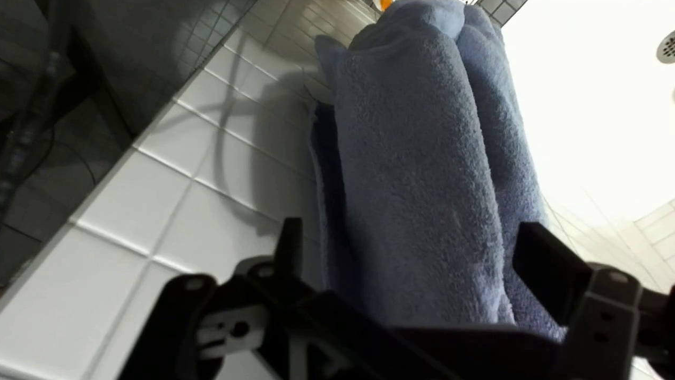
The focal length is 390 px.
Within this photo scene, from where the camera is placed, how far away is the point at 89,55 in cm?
122.0

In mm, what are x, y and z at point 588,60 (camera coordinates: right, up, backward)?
(787, 405, -1223)

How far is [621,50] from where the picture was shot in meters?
1.20

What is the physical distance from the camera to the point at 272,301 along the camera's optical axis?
3.96 inches

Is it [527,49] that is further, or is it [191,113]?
[527,49]

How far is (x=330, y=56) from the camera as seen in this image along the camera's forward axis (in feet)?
1.23

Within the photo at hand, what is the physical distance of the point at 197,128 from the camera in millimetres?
305

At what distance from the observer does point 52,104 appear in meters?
1.08

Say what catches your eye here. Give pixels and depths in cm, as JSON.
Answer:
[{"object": "white tiled wall", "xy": [130, 190], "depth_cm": 23.1}, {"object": "blue-grey towel", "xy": [417, 168], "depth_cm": 25.7}, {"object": "shower floor", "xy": [582, 104], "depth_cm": 131.2}]

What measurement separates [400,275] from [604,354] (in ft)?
0.48

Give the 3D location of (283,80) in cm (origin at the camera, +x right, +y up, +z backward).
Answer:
(-6.3, 12.8, -45.6)

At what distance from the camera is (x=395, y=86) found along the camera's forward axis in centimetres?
31.9

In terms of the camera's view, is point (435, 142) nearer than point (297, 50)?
Yes

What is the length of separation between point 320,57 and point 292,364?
0.34 meters

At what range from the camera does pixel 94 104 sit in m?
1.33

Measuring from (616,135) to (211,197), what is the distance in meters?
1.55

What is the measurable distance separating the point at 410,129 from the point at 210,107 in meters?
0.17

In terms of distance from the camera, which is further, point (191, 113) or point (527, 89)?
point (527, 89)
